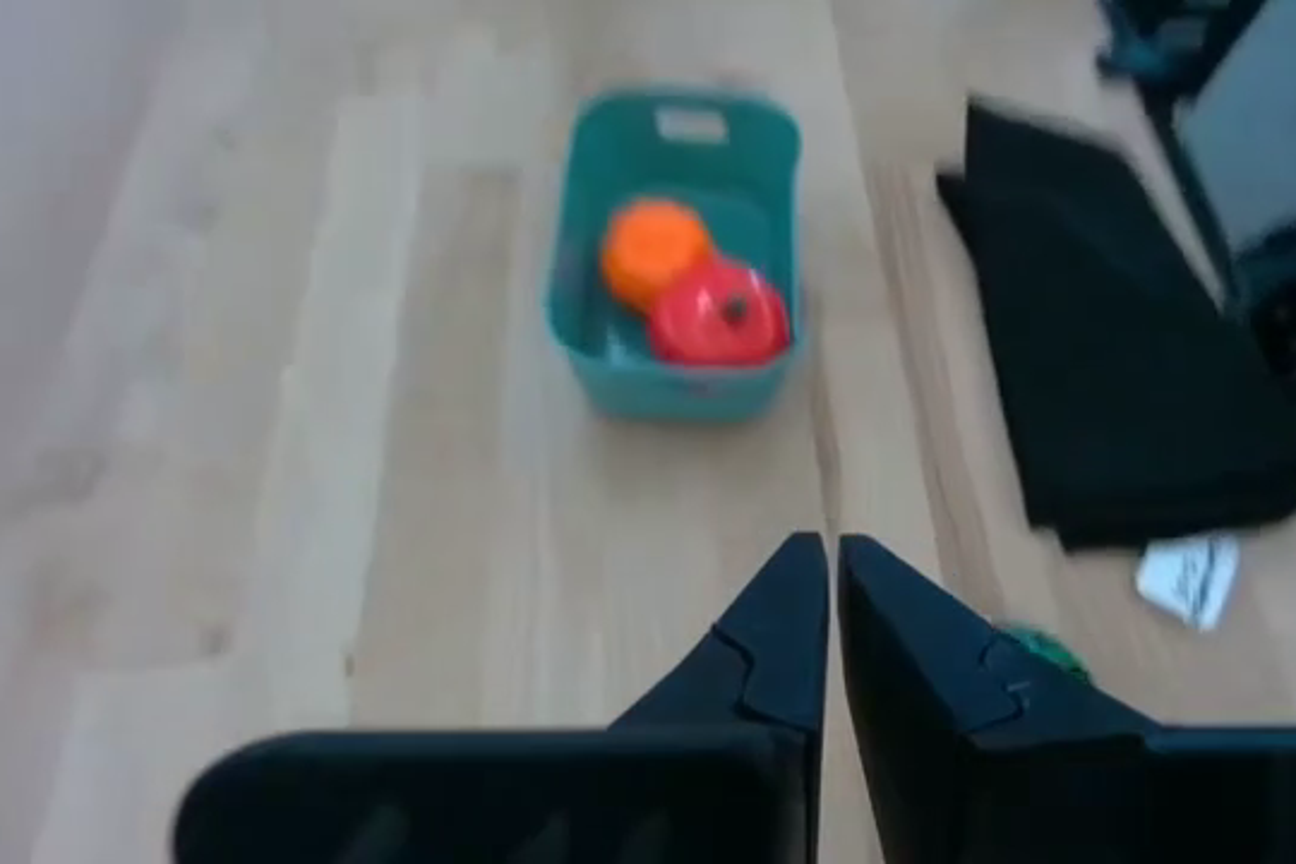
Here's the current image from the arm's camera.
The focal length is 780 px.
Q: To switch this shot from landscape to portrait, suppose you rotate it a quarter turn to the right, clockwise. Would the teal tupperware @ [690, 145] then sit above or below the white tag @ [1184, 579]?
A: Above
Q: Trimming a strip off just one side edge, which side, right or left, would you crop to cut out the teal tupperware @ [690, 145] but keep the white tag @ [1184, 579]?
A: Left
